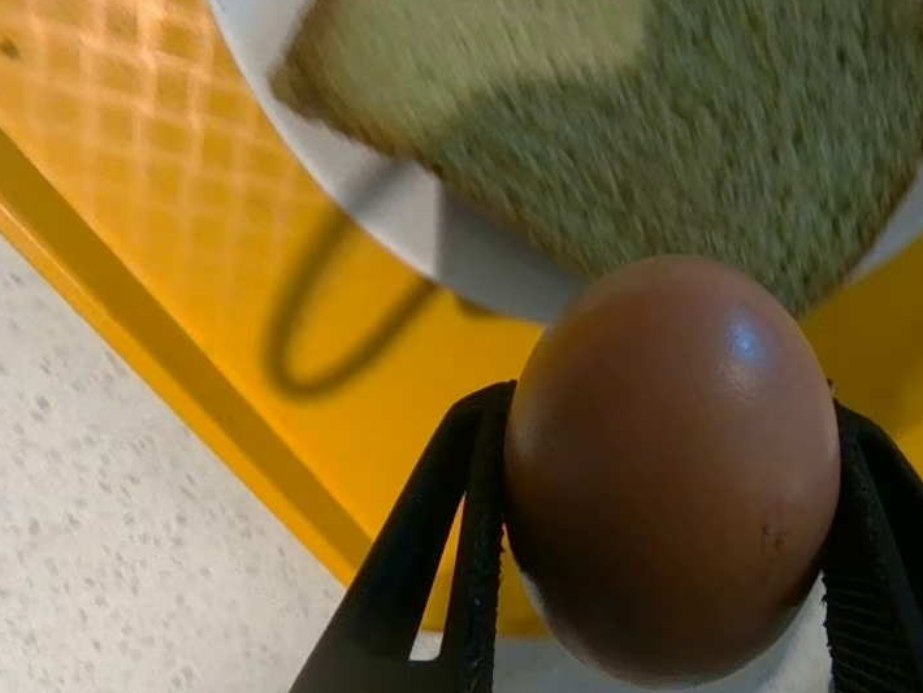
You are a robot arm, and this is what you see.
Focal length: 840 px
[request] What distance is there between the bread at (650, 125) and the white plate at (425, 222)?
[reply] 58mm
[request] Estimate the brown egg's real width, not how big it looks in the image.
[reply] 39mm
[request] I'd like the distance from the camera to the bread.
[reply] 184mm
